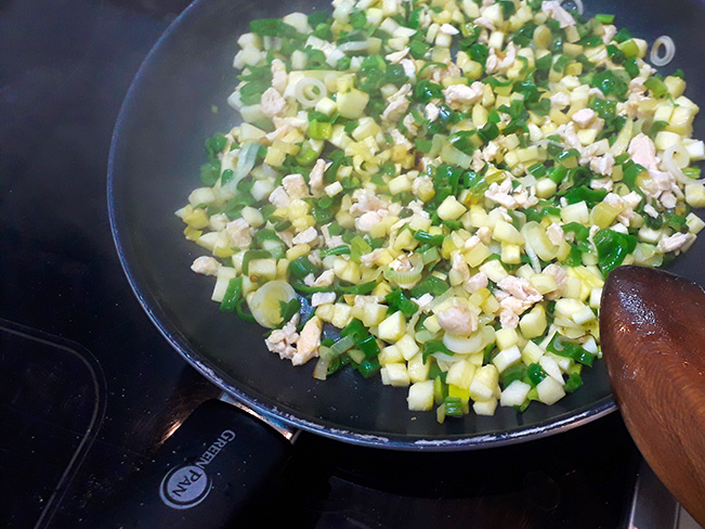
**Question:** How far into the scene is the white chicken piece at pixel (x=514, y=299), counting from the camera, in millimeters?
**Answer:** 323 mm

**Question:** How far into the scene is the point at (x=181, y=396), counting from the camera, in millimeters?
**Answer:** 318 mm

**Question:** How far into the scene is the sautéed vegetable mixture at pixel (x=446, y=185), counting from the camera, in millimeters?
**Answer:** 350 mm

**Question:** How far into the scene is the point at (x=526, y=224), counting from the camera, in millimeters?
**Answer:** 343 mm

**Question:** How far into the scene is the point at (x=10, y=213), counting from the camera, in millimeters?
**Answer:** 373 mm

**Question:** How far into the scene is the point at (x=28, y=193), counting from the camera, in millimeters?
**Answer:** 378 mm

